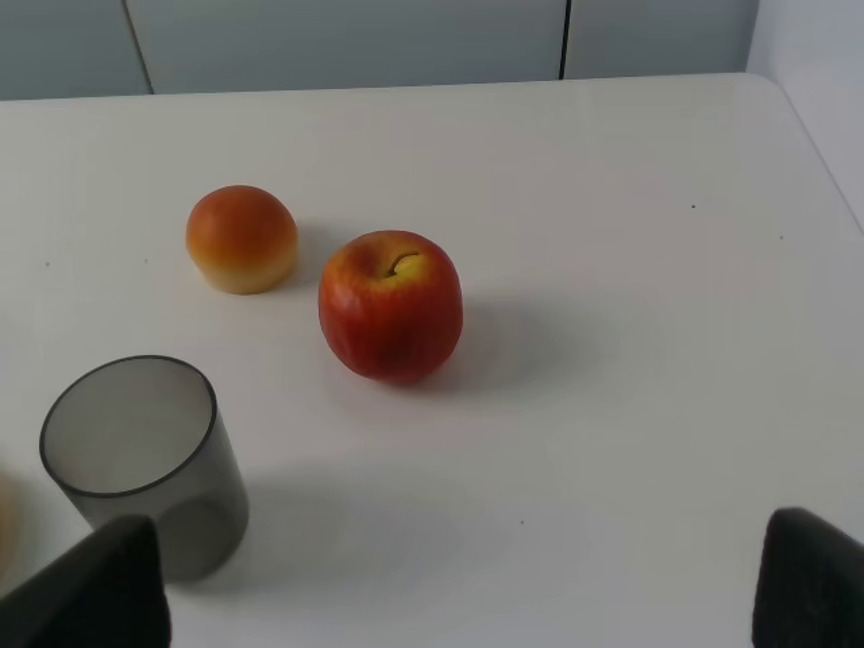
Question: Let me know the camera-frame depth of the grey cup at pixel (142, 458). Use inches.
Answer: 15.2 in

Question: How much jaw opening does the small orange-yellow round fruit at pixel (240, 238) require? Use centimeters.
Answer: 6.7 cm

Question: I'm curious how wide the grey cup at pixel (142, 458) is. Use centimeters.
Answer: 6.8 cm

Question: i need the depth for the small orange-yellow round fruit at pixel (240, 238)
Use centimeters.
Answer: 48.3 cm

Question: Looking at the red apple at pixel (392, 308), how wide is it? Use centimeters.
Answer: 7.6 cm

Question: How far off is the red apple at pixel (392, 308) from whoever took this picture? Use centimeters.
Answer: 41.1 cm

